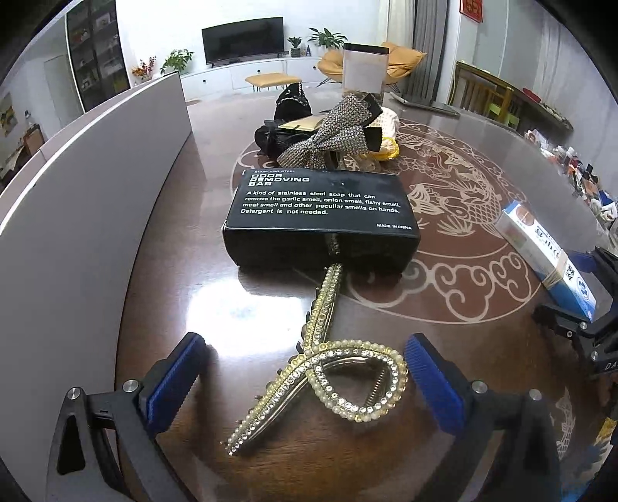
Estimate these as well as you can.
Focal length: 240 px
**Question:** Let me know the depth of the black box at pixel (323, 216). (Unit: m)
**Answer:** about 0.12 metres

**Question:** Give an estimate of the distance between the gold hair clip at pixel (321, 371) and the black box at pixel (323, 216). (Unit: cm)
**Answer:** about 8 centimetres

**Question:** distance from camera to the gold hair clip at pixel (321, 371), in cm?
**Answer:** about 10 centimetres

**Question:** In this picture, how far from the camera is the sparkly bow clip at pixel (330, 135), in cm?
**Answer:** about 15 centimetres

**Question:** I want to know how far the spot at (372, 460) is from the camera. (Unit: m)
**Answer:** about 0.09 metres

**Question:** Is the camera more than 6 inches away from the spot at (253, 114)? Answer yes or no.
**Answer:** yes

